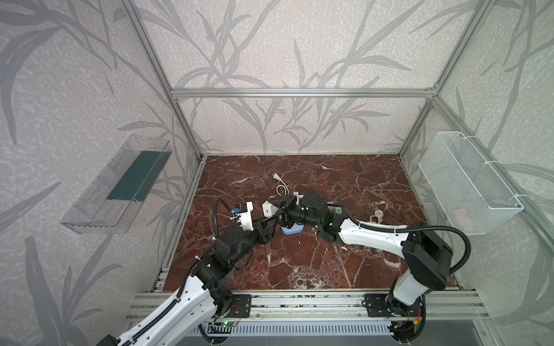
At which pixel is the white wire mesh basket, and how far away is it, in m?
(482, 206), 0.615 m
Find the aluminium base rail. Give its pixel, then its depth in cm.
(271, 306), 76.7 cm
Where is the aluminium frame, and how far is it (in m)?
(346, 306), 0.768 m
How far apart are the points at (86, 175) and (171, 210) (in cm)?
45.0
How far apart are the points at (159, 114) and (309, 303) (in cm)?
98.9
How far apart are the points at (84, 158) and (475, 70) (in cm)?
131.7
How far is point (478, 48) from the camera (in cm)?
77.4
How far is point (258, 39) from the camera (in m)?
0.826
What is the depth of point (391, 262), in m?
0.851
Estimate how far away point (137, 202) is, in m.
0.622
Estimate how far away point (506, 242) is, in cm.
67.3
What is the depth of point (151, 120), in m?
0.875
